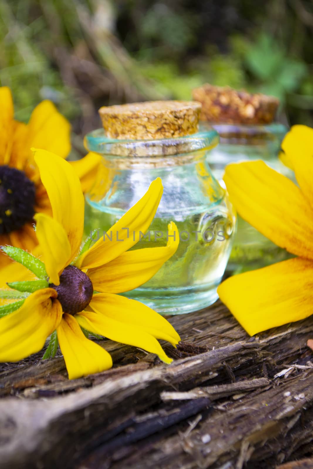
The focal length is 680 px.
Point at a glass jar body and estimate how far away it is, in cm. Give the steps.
Location: (175, 206)
Edges: (128, 156), (213, 302)
Apparent size = sqrt((213 - 128)**2 + (302 - 156)**2) = 169 px
True size ~ 5.4 cm
Depth = focal length * true size / apparent size = 680 * 5.4 / 169 = 21.7 cm
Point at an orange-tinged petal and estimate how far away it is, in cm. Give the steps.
Location: (63, 195)
Edges: (47, 151), (79, 246)
Apparent size = sqrt((79 - 47)**2 + (246 - 151)**2) = 100 px
True size ~ 2.7 cm
Depth = focal length * true size / apparent size = 680 * 2.7 / 100 = 18.4 cm
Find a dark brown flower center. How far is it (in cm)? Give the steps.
Location: (73, 290)
Edges: (72, 265), (75, 313)
Apparent size = sqrt((75 - 72)**2 + (313 - 265)**2) = 48 px
True size ~ 1.3 cm
Depth = focal length * true size / apparent size = 680 * 1.3 / 48 = 18.4 cm
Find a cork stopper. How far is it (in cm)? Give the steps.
Location: (150, 119)
Edges: (103, 122), (198, 117)
Apparent size = sqrt((198 - 103)**2 + (122 - 117)**2) = 95 px
True size ~ 3.0 cm
Depth = focal length * true size / apparent size = 680 * 3.0 / 95 = 21.5 cm
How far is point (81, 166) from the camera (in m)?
0.234
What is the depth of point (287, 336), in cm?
21.3
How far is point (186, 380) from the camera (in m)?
0.185
